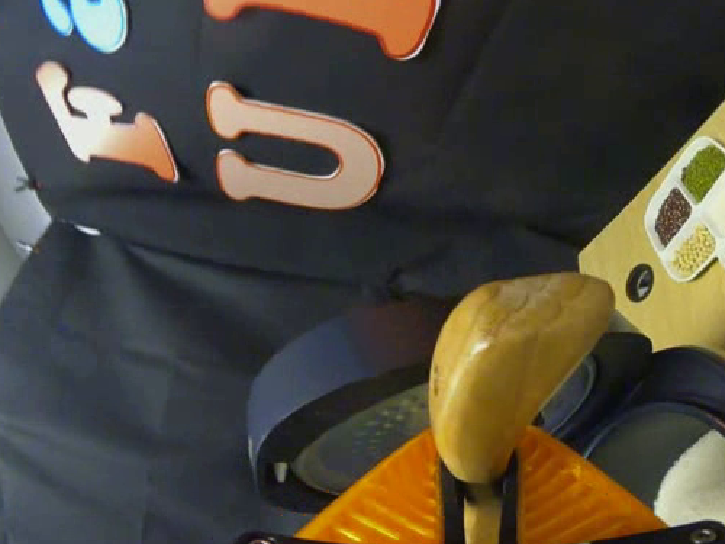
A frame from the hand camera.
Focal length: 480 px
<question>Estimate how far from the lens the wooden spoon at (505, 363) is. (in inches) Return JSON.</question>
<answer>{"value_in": 3.6}</answer>
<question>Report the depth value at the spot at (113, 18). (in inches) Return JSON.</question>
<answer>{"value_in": 20.7}</answer>
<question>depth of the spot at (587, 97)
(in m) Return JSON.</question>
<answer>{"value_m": 0.496}</answer>
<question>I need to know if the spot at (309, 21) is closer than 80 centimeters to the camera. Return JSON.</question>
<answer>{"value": true}</answer>
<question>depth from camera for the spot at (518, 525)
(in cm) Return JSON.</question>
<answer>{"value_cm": 8.5}</answer>
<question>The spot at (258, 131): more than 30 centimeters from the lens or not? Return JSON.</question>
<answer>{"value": true}</answer>
